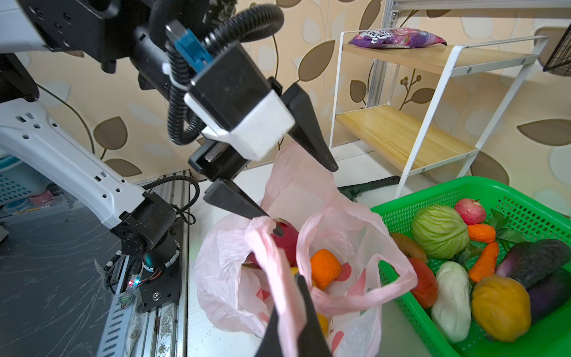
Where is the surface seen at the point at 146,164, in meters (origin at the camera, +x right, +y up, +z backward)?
(-0.459, 0.025, -0.627)

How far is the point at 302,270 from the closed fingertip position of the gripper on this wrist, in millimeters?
69

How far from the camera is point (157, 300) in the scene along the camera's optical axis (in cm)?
36.5

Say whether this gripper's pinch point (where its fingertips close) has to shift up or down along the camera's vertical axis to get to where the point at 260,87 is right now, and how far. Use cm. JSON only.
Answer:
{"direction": "up", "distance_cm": 8.8}

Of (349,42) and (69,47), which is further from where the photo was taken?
(349,42)

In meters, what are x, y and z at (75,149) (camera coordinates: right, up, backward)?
(-0.321, 0.033, -0.296)

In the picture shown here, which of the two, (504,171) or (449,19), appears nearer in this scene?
(504,171)

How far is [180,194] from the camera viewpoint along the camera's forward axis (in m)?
0.591

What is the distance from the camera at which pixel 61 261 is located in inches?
17.22

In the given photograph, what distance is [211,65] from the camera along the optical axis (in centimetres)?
8.4

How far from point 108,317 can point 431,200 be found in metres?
0.663

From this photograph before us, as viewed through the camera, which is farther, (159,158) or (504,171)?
(159,158)

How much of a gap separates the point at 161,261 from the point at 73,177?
0.202 metres

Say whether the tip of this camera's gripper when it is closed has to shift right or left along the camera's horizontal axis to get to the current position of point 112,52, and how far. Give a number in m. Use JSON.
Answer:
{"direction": "left", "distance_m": 0.149}

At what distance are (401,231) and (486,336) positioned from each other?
0.189m

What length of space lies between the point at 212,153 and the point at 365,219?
0.168 m

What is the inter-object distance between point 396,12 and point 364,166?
465 millimetres

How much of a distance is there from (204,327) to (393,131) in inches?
22.06

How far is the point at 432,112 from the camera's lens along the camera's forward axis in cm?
31.6

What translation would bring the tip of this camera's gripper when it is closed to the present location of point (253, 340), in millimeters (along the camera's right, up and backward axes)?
(-64, -206, -233)

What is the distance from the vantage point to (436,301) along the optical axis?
1.073 feet

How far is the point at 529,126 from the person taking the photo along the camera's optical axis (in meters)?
0.423

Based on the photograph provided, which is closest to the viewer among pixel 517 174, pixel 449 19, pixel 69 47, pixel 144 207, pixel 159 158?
pixel 69 47

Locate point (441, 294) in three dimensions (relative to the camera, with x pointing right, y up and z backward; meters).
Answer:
(0.245, -0.187, -0.331)

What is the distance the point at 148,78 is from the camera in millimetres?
183

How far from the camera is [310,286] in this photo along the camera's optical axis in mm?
157

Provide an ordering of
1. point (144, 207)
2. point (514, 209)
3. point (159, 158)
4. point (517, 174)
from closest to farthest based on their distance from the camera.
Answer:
point (144, 207) < point (514, 209) < point (517, 174) < point (159, 158)
